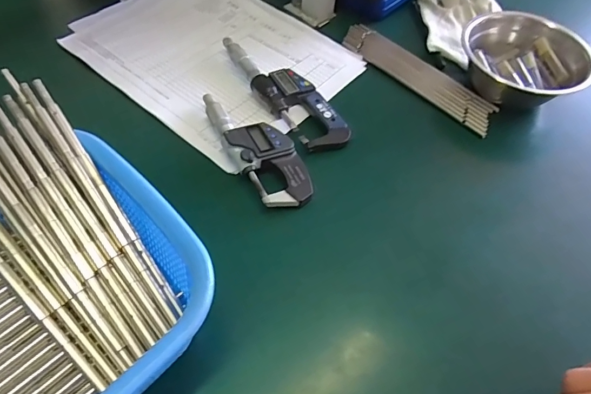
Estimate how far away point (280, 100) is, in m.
0.43
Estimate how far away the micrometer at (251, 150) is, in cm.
39.2
